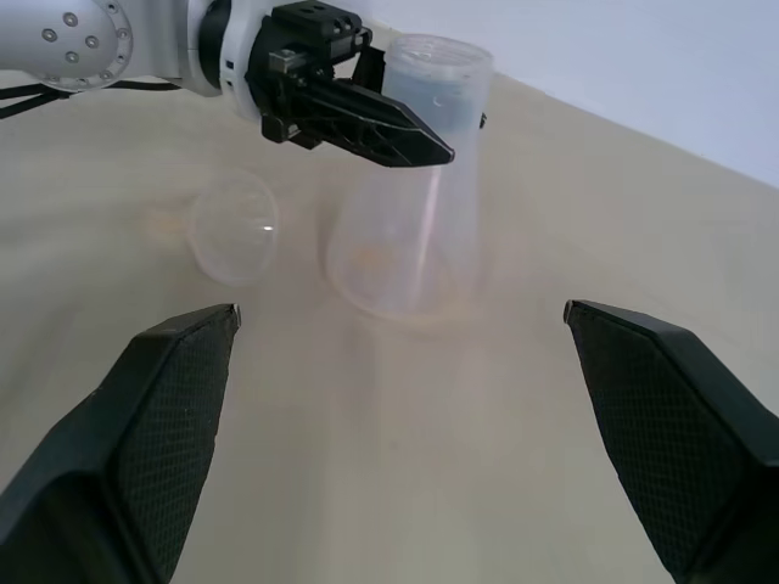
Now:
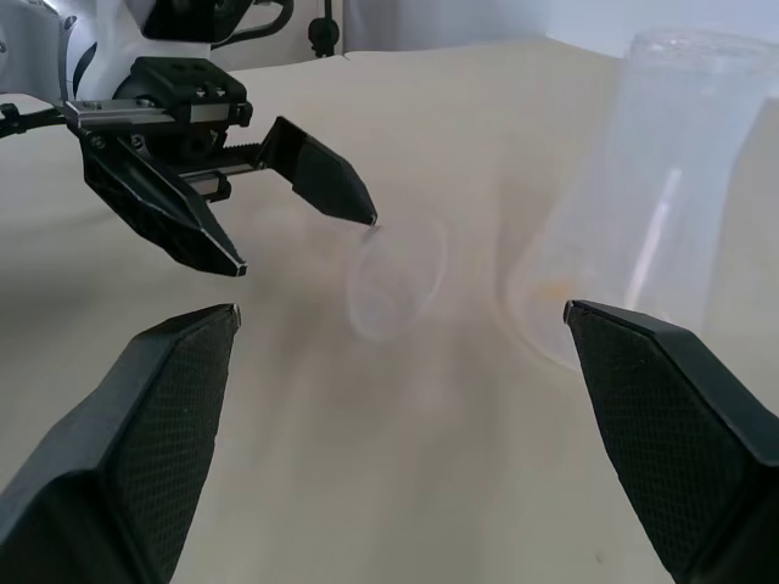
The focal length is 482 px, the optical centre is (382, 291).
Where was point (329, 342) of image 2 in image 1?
hidden
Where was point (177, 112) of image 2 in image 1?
moved
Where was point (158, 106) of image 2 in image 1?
moved
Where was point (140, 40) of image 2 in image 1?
out of view
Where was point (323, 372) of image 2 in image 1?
hidden
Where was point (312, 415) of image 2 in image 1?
hidden
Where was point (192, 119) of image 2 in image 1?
moved
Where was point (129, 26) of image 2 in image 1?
out of view
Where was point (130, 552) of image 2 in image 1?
on the gripper
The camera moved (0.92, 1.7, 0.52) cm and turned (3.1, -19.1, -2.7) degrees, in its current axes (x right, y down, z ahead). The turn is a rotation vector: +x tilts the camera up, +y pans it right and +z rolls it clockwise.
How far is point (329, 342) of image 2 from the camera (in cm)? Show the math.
Match in image 1: hidden, so can't triangulate
Depth ≈ 22.9 cm
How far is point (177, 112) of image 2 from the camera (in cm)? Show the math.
Match in image 1: it moved, so can't triangulate
Depth ≈ 18.1 cm
